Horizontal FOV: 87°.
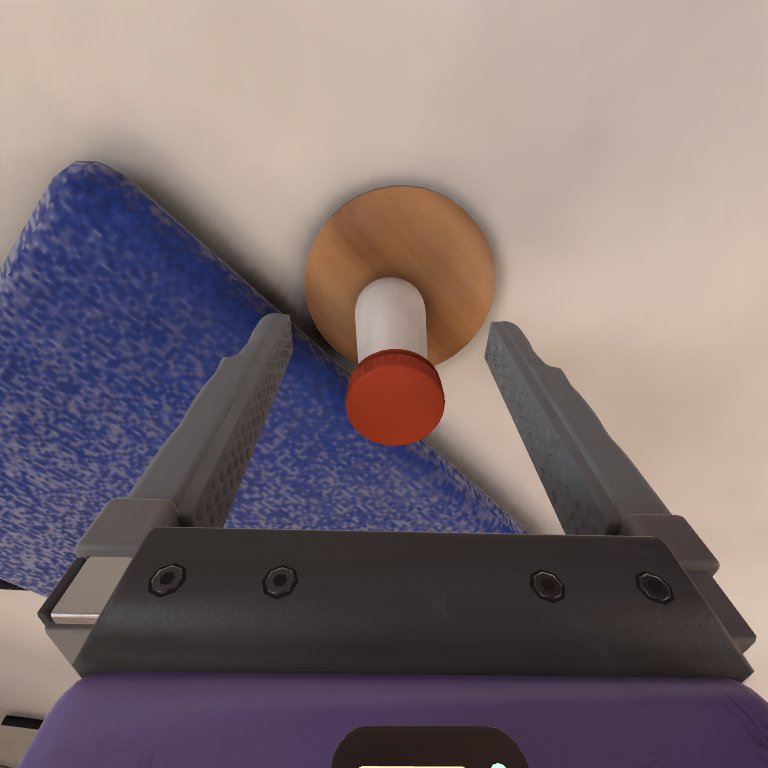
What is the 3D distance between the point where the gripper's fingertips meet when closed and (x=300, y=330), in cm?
7.3

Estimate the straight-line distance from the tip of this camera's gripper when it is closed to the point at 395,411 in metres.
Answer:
0.04

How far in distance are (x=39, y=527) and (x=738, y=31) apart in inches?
18.00

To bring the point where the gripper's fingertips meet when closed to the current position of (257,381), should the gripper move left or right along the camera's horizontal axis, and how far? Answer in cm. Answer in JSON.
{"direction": "left", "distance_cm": 4.0}

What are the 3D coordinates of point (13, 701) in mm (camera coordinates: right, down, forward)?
(-452, 387, 492)

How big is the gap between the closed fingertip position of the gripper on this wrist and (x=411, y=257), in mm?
54

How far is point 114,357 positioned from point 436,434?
0.19 meters

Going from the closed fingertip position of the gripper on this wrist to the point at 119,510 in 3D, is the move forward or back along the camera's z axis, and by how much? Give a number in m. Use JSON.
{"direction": "back", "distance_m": 0.094}

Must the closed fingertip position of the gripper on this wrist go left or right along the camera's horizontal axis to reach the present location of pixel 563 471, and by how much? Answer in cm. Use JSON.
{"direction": "right", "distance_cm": 4.1}

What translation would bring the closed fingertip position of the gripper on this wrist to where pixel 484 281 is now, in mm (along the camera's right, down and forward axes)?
(49, -33, 40)

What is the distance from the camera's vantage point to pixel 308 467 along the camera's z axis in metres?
0.24

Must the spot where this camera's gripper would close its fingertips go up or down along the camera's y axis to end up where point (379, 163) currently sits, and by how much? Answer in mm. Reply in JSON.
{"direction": "up", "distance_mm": 83}

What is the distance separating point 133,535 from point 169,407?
0.17m

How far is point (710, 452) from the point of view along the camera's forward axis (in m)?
0.29

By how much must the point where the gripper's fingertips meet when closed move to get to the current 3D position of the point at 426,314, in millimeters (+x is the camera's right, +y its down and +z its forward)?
(20, -17, 48)

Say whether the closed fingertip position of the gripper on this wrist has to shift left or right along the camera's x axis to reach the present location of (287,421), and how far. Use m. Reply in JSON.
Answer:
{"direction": "left", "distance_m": 0.056}

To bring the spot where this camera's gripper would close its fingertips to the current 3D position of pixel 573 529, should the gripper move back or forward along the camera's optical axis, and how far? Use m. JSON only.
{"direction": "back", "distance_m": 0.076}

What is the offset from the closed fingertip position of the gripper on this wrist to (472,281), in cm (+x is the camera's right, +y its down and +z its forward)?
(4.2, -3.2, 3.8)

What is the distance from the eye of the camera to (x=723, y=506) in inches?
12.43

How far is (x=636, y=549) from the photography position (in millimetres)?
62
